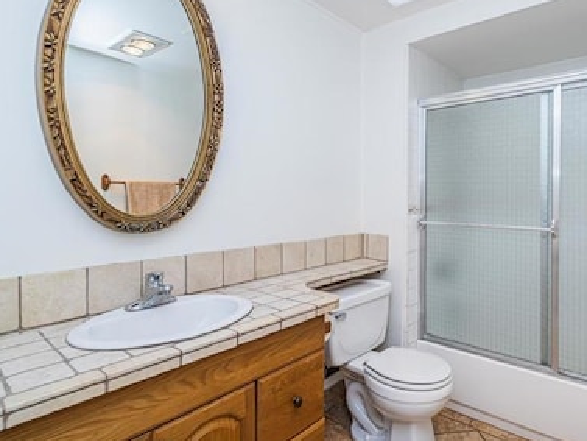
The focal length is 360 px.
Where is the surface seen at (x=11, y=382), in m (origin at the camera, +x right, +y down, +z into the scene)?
(-0.56, 0.32, 0.94)

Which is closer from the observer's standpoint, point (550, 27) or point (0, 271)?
point (0, 271)

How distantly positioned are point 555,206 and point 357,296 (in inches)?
42.2

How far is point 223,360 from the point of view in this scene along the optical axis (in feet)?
3.75

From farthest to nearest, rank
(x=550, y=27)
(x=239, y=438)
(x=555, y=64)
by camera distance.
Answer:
1. (x=555, y=64)
2. (x=550, y=27)
3. (x=239, y=438)

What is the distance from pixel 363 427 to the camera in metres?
1.87

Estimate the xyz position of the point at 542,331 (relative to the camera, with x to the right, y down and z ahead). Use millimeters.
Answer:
(1261, 559, 1676)

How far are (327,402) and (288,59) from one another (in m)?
1.92

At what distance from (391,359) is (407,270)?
1.82ft

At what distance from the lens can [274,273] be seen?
1842 millimetres

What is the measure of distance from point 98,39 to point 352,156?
138 centimetres

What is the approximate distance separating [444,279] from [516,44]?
4.90 feet

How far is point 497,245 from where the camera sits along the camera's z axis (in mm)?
1839

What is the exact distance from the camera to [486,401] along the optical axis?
1847mm

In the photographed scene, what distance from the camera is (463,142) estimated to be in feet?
6.35

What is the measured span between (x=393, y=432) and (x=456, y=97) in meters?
1.75

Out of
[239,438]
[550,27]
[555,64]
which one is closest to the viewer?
[239,438]

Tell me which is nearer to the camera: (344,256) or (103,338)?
(103,338)

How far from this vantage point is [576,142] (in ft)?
4.83

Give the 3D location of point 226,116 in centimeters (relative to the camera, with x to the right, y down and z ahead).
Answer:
(-27, -47, 165)

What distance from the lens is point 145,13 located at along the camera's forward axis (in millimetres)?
1394

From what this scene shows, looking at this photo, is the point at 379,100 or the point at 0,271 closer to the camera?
the point at 0,271

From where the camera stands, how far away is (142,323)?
1356 millimetres
